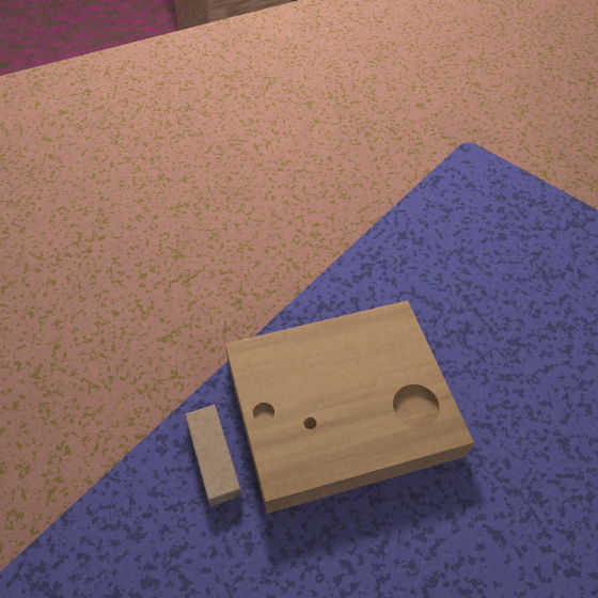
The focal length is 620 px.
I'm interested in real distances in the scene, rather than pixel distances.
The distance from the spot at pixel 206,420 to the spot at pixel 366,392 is 122 mm.
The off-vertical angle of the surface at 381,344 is 90 deg.
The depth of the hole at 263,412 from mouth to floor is 5 mm.
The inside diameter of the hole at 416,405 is 35 mm.
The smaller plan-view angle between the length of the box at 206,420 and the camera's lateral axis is 70 deg.
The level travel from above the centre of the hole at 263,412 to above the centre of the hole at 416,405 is 113 mm.
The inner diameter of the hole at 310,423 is 9 mm.
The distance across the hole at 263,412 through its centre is 16 mm.
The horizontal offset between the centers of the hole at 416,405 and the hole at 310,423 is 80 mm.
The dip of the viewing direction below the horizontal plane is 56 deg.
